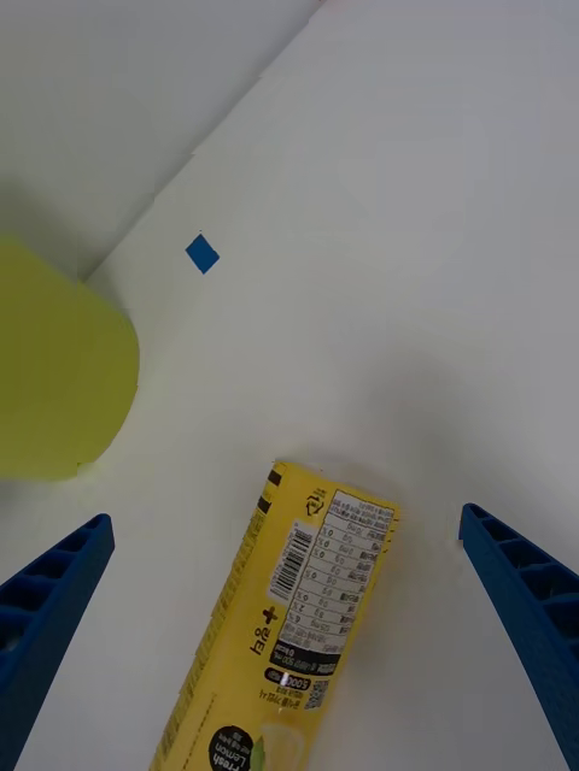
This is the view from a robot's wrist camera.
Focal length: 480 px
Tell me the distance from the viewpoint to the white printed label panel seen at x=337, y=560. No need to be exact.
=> About 19 cm from the camera.
